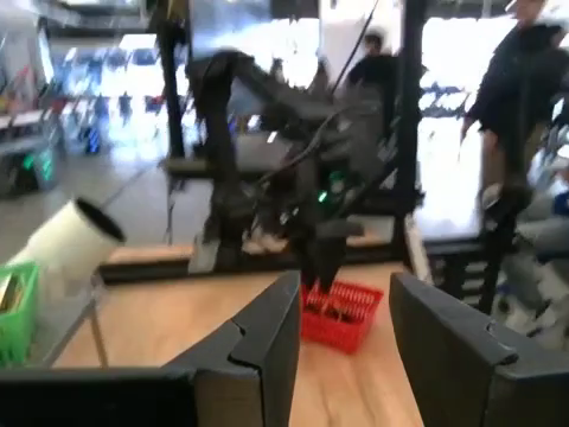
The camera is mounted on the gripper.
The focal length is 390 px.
From the camera, how far is pixel (x=48, y=274)?
A) 22.9 cm
B) 61.0 cm
C) 37.4 cm
Answer: B
I'd like to know the distance between pixel (x=48, y=274) and pixel (x=340, y=359).
A) 24.3 cm
B) 46.2 cm
C) 87.8 cm
D) 12.8 cm
Answer: B
So which is further, pixel (x=195, y=265) or pixel (x=362, y=303)?
A) pixel (x=362, y=303)
B) pixel (x=195, y=265)
Answer: B
distance camera pixel (x=340, y=359)
A) 26.3 cm
B) 54.1 cm
C) 12.8 cm
D) 6.2 cm
Answer: B
Next, the distance between pixel (x=39, y=305) and pixel (x=400, y=381).
A) 20.9 cm
B) 45.0 cm
C) 4.5 cm
D) 9.7 cm
Answer: B
Depth estimate for pixel (x=39, y=305), please.
A) 12.1 cm
B) 29.3 cm
C) 18.8 cm
D) 45.5 cm
Answer: D
